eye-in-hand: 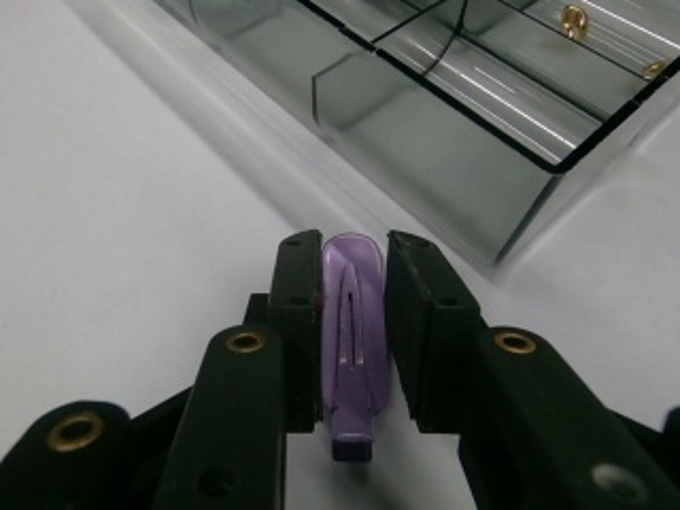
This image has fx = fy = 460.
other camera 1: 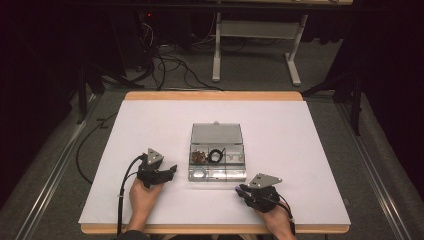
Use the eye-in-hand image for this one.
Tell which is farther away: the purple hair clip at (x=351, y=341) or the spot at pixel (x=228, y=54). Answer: The spot at pixel (x=228, y=54).
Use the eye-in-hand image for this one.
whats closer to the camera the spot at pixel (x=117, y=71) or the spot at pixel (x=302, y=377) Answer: The spot at pixel (x=302, y=377).
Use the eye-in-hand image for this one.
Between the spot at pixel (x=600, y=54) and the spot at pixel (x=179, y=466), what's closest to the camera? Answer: The spot at pixel (x=179, y=466).
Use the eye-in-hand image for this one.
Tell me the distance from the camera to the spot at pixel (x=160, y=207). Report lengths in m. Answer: 0.126 m.
